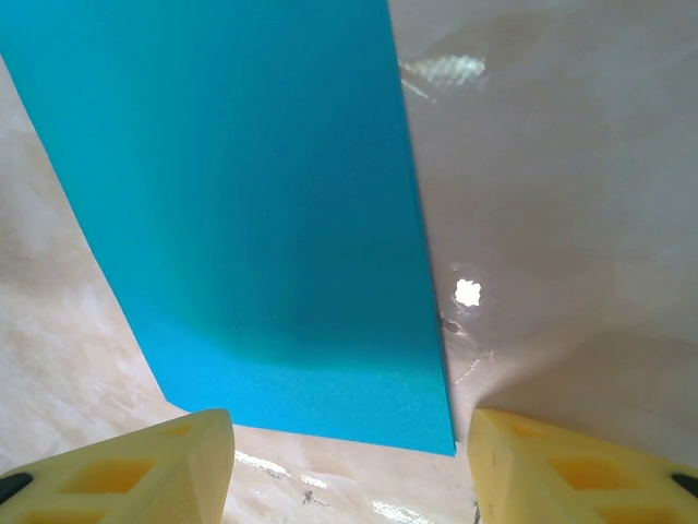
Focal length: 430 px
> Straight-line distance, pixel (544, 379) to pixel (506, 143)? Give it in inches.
Close to 1.7 in.
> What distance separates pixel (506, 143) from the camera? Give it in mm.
I'd say 65 mm.
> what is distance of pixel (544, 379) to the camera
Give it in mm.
It's roughly 79 mm from the lens.
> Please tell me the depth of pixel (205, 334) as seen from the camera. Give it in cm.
11.6 cm from the camera.
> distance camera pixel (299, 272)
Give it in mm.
The depth is 93 mm.
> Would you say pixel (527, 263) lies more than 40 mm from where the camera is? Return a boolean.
true
